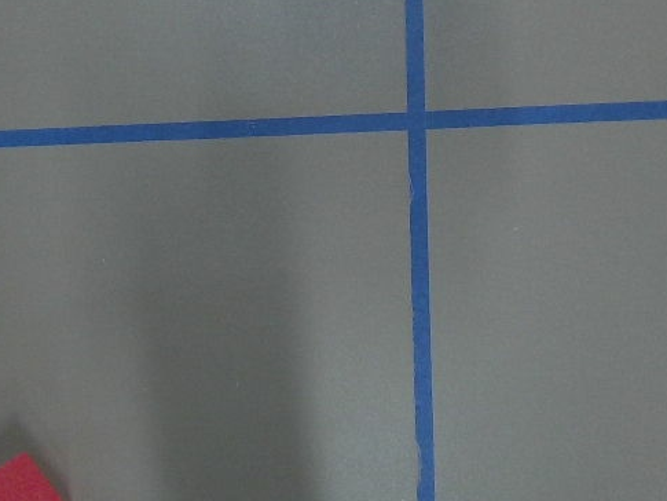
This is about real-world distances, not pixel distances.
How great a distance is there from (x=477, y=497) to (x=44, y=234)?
29.5 cm

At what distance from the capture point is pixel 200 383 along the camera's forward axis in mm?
370

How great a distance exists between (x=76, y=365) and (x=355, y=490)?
0.180 m

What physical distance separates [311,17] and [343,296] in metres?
0.161

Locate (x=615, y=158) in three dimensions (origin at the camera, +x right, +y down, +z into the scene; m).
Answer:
(0.157, -0.051, 0.359)

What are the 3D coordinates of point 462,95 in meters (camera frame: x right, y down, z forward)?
(0.073, -0.087, 0.360)

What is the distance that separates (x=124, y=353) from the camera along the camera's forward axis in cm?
37.1

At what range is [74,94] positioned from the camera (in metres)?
0.367

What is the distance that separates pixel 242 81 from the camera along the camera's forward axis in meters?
0.363

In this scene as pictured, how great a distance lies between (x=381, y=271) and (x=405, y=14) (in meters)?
0.146

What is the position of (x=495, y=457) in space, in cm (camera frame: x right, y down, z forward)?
(9.3, 11.8, 36.7)

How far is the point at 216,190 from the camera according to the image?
36.6 centimetres

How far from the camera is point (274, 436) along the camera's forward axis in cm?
37.0

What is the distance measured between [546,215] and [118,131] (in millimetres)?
250

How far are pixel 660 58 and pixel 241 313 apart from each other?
275 mm

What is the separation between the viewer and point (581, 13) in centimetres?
35.7

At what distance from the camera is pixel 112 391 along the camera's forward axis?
37.2 cm

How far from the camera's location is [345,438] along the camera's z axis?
36.9 cm
